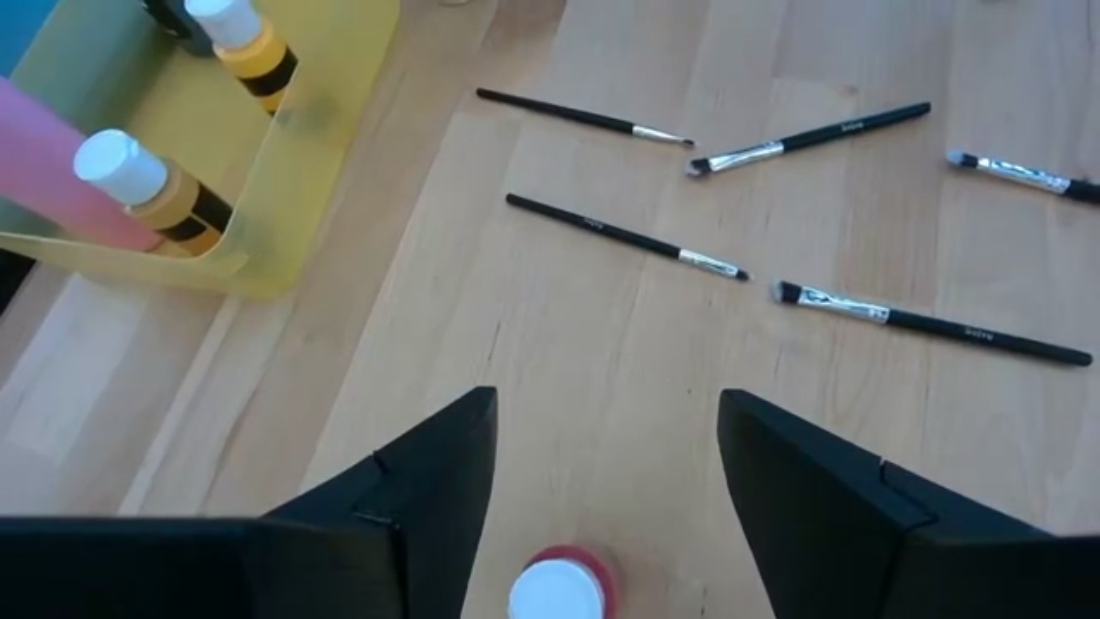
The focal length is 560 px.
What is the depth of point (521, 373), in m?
0.285
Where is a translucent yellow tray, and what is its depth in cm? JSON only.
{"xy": [105, 69], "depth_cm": 37.3}
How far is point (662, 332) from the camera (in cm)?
28.2
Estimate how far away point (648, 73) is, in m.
0.342
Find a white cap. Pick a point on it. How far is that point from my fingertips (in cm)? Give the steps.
Where the fingertips would meet: pixel (606, 412), depth: about 11.0 cm
White cap: pixel (116, 164), depth: about 24.0 cm
Ahead = object depth - fingertip depth = 24.0 - 11.0 = 13.0 cm
Right of the fingertips: about -20.2 cm
Down from the fingertips: about -8.5 cm
Straight-line distance = sqrt(ahead^2 + right^2 + down^2) = sqrt(13.0^2 + (-20.2)^2 + (-8.5)^2) = 25.5 cm
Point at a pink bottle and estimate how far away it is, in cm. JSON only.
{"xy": [43, 188], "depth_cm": 28.4}
